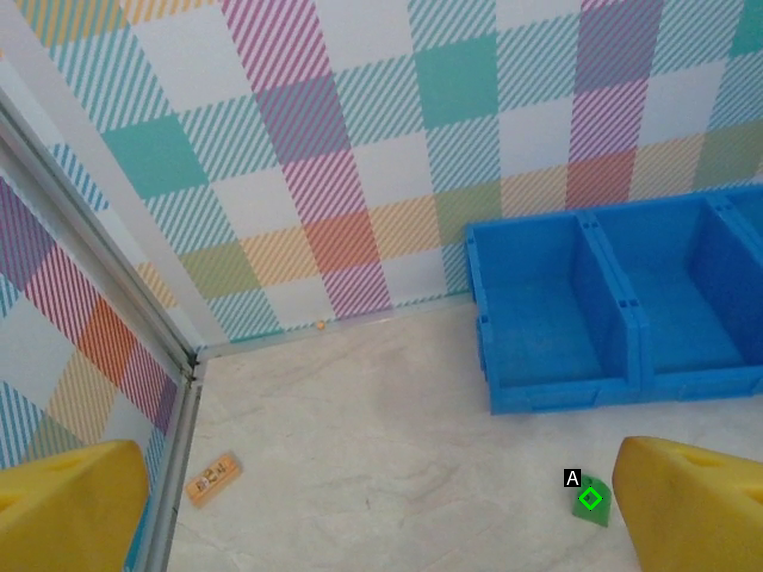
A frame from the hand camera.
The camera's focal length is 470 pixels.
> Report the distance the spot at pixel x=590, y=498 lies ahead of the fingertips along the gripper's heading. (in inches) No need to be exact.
9 in.
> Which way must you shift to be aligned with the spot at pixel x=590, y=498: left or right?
Right.
